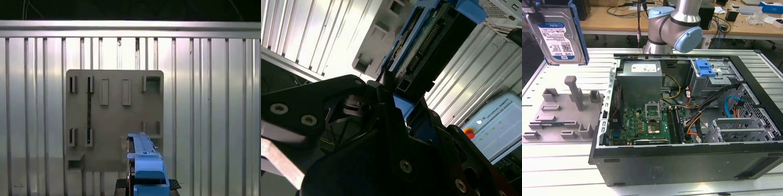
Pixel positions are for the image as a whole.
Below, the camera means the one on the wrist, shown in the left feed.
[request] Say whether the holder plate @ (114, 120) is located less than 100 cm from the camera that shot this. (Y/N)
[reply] Y
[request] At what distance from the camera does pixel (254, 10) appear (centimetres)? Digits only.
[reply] 133.3
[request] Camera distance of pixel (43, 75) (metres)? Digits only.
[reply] 0.468
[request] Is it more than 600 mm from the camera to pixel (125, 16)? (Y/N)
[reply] Y
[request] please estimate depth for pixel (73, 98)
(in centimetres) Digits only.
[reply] 45.8
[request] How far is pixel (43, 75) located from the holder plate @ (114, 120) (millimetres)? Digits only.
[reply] 182
